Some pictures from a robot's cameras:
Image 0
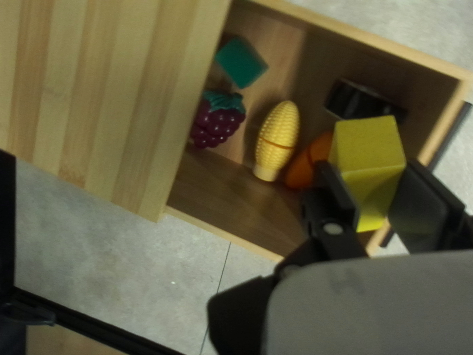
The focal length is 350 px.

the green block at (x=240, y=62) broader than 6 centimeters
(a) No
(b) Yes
(a)
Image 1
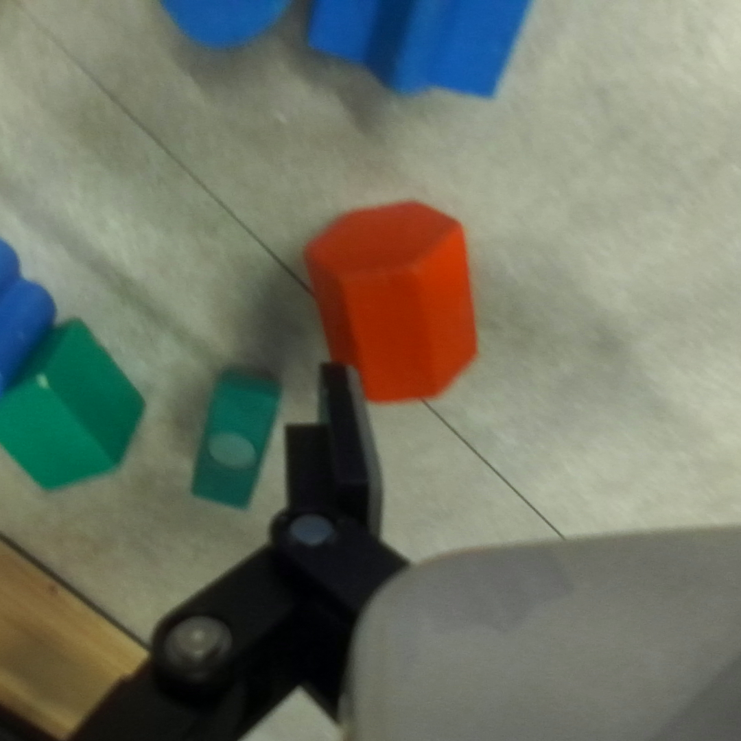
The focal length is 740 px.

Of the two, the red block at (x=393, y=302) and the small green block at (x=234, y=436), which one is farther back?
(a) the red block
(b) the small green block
(b)
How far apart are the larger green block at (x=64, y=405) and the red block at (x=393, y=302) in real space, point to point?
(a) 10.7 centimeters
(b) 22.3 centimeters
(a)
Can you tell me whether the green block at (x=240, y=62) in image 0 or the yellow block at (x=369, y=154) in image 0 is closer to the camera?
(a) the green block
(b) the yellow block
(b)
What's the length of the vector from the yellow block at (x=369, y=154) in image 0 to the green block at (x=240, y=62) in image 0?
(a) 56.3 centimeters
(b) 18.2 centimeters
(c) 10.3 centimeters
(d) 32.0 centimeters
(b)
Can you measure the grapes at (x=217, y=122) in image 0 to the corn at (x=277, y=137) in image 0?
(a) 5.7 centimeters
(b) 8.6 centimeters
(a)
